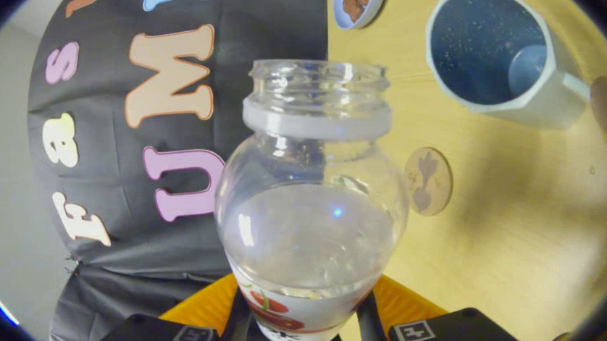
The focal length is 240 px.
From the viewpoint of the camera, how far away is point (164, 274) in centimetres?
79.5

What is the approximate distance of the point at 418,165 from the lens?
25.7cm

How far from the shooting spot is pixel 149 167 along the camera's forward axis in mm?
687

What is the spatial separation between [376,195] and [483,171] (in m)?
0.158

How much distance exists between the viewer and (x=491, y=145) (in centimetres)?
14.9

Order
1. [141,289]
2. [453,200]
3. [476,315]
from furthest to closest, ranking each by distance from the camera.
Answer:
[141,289] > [453,200] > [476,315]

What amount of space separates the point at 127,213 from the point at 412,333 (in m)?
0.993

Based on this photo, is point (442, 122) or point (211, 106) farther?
point (211, 106)

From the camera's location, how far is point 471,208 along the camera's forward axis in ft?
0.567

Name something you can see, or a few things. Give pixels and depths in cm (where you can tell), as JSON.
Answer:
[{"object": "clear glass bottle", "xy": [311, 203]}, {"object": "round wooden coaster", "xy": [427, 182], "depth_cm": 23.8}, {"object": "white cup", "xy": [499, 56]}, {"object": "wooden table", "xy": [524, 233]}]

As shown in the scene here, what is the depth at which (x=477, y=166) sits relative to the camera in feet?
0.547

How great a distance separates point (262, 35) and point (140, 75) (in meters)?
0.418

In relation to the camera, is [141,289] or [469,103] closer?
[469,103]

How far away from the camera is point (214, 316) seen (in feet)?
0.267

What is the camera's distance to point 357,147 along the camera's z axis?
0.068m

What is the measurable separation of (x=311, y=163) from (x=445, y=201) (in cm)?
20.1

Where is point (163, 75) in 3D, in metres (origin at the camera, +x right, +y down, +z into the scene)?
(-0.439, -0.344, 0.594)

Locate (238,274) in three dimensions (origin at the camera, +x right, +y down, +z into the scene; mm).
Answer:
(-25, 46, 82)
